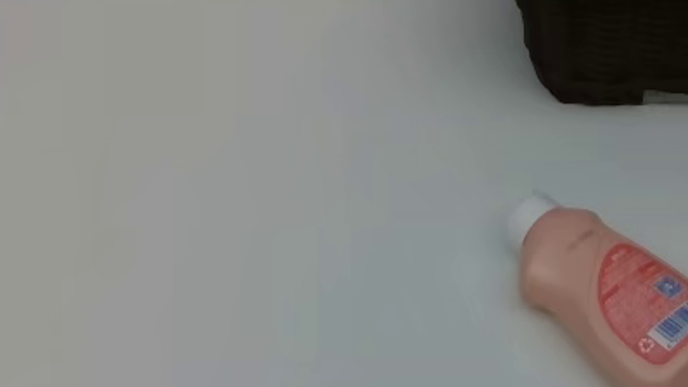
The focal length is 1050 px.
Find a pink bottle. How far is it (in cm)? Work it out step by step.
Pixel: (652, 330)
Edges: (572, 335), (650, 255)
Span in the image = √((650 − 572)² + (335 − 255)²) = 112 px
Real span ≈ 4.7 cm
Depth = focal length × real span / span in the image = 1050 × 4.7 / 112 = 44.1 cm
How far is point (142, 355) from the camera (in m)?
0.441
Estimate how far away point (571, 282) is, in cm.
43.2
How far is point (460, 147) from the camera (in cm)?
51.4
